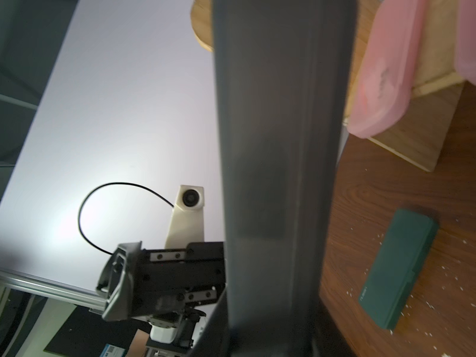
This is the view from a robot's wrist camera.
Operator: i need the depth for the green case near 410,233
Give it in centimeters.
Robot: 35.1
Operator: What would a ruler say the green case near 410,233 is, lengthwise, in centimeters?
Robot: 19.7
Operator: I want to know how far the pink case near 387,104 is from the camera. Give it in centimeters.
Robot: 20.7
